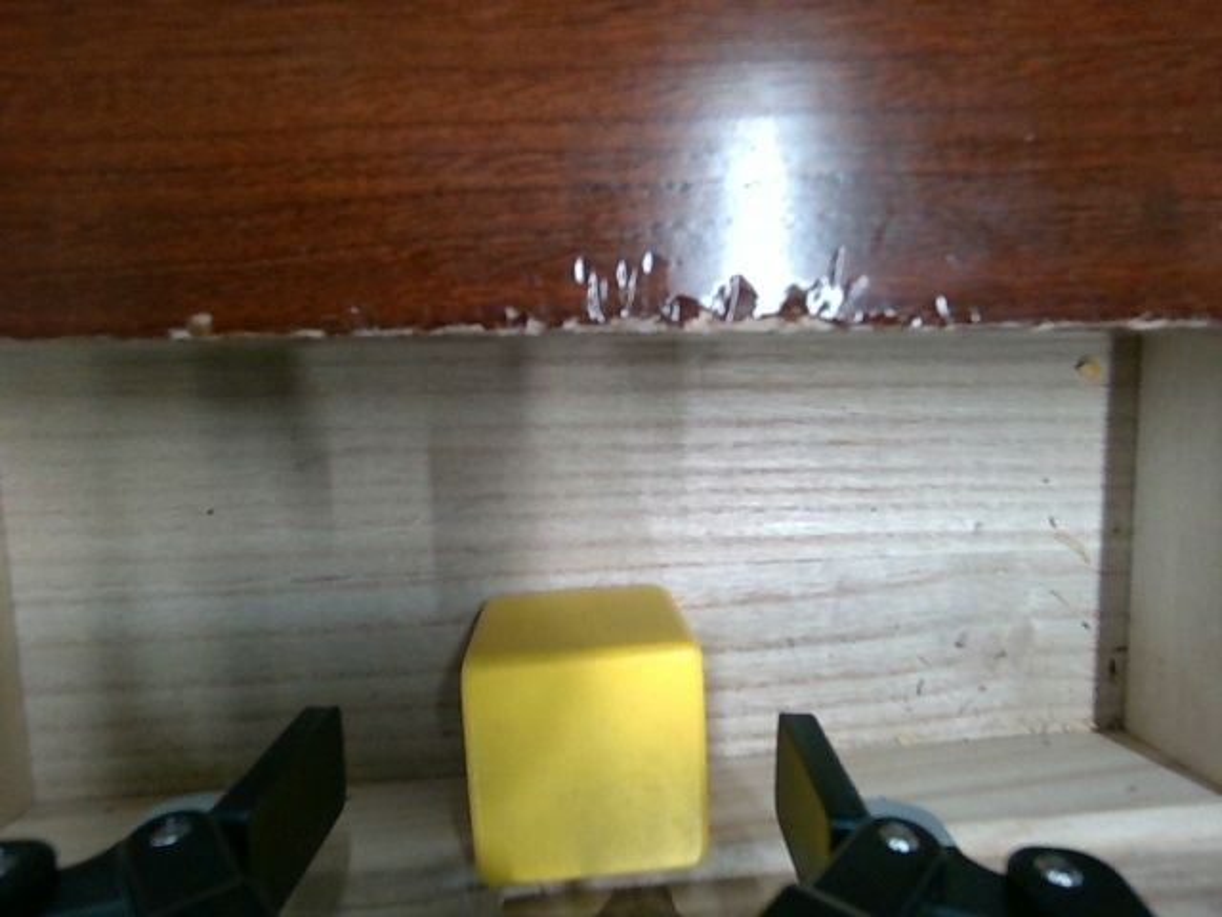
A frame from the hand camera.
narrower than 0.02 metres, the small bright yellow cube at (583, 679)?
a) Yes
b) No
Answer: b)
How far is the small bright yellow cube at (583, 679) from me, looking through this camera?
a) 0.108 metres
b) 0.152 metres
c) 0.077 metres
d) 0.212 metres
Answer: b)
